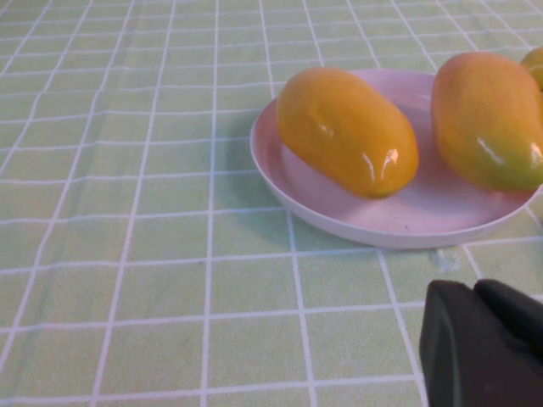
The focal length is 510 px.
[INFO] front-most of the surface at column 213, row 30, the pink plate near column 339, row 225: the pink plate near column 339, row 225
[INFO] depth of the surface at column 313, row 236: 30.5 cm
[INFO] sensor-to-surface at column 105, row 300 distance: 27.2 cm
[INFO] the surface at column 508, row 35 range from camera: 50.2 cm
